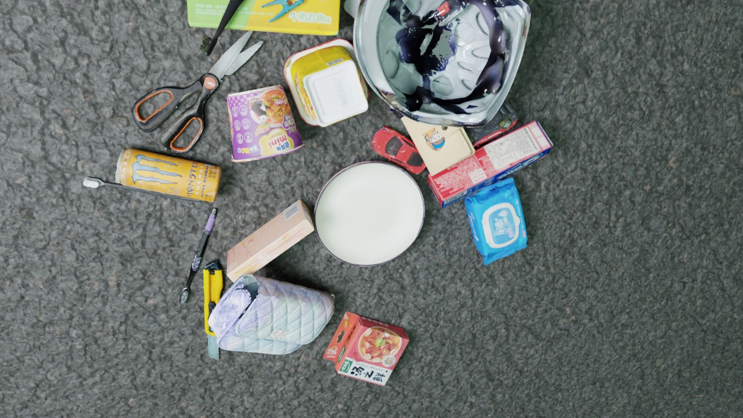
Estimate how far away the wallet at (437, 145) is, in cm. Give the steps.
Edge pixels: (404, 116), (435, 174)
Real span across the view ≈ 10.7 cm
Span in the image = √((435 - 404)² + (174 - 116)²) = 66 px
Focal length ≈ 530 px
Depth = focal length · real span / span in the image = 530 · 10.7 / 66 = 85.9 cm
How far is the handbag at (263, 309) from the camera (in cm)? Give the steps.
Edge pixels: (215, 306), (322, 330)
Real span across the view ≈ 18.4 cm
Span in the image = √((322 - 215)² + (330 - 306)²) = 110 px
Depth = focal length · real span / span in the image = 530 · 18.4 / 110 = 88.7 cm
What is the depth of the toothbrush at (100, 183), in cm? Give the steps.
Edge pixels: (82, 183), (198, 200)
Real span across the view ≈ 18.4 cm
Span in the image = √((198 - 82)² + (200 - 183)²) = 117 px
Depth = focal length · real span / span in the image = 530 · 18.4 / 117 = 83.4 cm
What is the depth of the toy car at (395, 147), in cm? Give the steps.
Edge pixels: (373, 136), (425, 167)
Real span across the view ≈ 10.2 cm
Span in the image = √((425 - 373)² + (167 - 136)²) = 61 px
Depth = focal length · real span / span in the image = 530 · 10.2 / 61 = 88.6 cm
